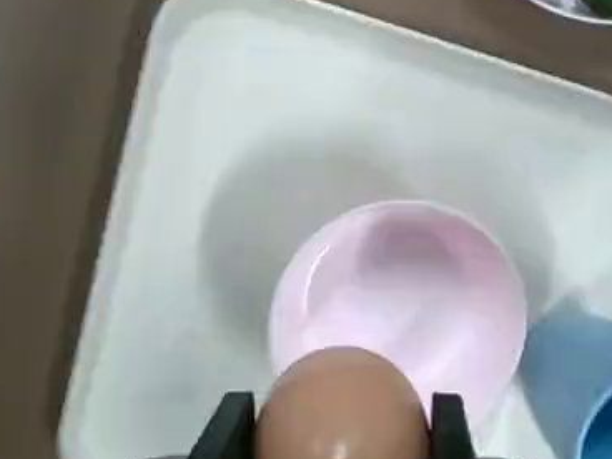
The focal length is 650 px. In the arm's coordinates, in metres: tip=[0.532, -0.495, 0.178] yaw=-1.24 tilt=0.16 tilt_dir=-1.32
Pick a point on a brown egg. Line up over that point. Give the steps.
Brown egg: pixel (341, 448)
Spot straight below the gripper: (346, 434)
Gap right in the picture ≈ -0.003 m
Gap up in the picture ≈ 0.010 m (measured in the arm's xy plane; from this camera angle, the point appears below the landing spot)
Picture right, in the arm's axes = (cos(yaw), sin(yaw)) = (cos(-1.24), sin(-1.24)) = (0.325, -0.946)
Picture up, in the arm's axes = (-sin(yaw), cos(yaw)) = (0.946, 0.325)
Move = gap right · picture right + gap up · picture up = -0.003 · (0.325, -0.946) + 0.010 · (0.946, 0.325) = (0.008, 0.006) m
New position = tip + move = (0.532, -0.495) + (0.008, 0.006) = (0.540, -0.489) m
Length of the move = √(0.008² + 0.006²) = 0.010 m
Lined up before the move (within 0.02 m)? 0.010 < 0.02, so yes
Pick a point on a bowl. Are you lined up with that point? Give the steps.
Bowl: pixel (401, 291)
Spot straight below the gripper: (346, 434)
Gap right in the picture ≈ 0.042 m
Gap up in the picture ≈ -0.007 m (measured in the arm's xy plane; from this camera angle, the point appears above the landing spot)
Picture right, in the arm's axes = (cos(yaw), sin(yaw)) = (cos(-1.24), sin(-1.24)) = (0.325, -0.946)
Picture up, in the arm's axes = (-sin(yaw), cos(yaw)) = (0.946, 0.325)
Move = gap right · picture right + gap up · picture up = 0.042 · (0.325, -0.946) + (-0.007) · (0.946, 0.325) = (0.007, -0.042) m
New position = tip + move = (0.532, -0.495) + (0.007, -0.042) = (0.539, -0.537) m
Length of the move = √(0.007² + (-0.042)²) = 0.043 m
Lined up (within 0.02 m)? 0.043 ≥ 0.02, so no
